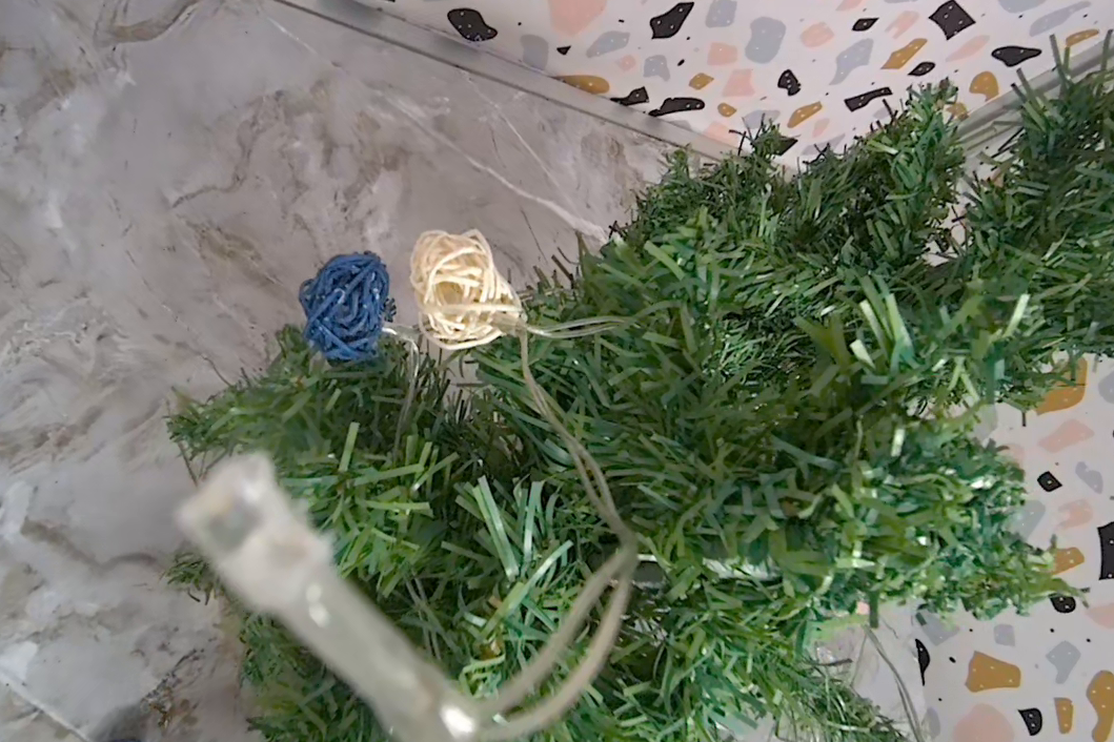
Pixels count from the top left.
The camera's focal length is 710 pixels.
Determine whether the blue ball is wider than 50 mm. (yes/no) No.
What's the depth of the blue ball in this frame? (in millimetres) 195
